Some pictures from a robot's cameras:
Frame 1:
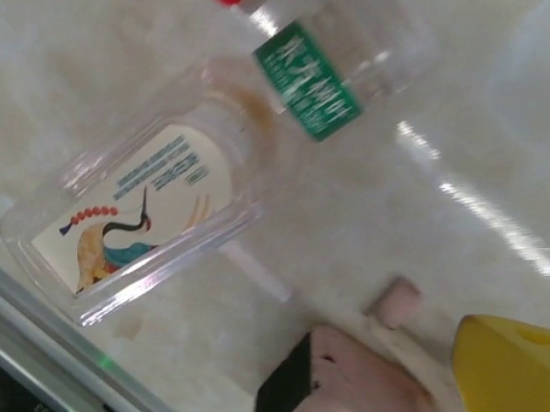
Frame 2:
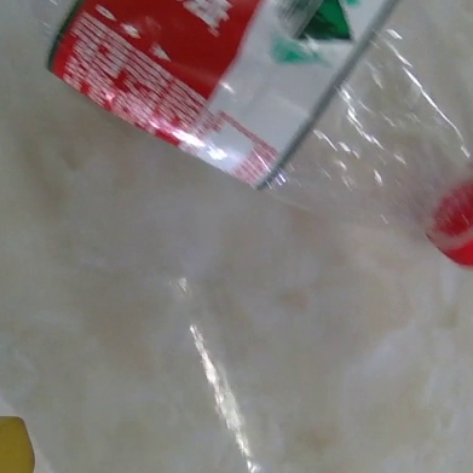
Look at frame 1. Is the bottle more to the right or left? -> left
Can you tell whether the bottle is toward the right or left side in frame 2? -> right
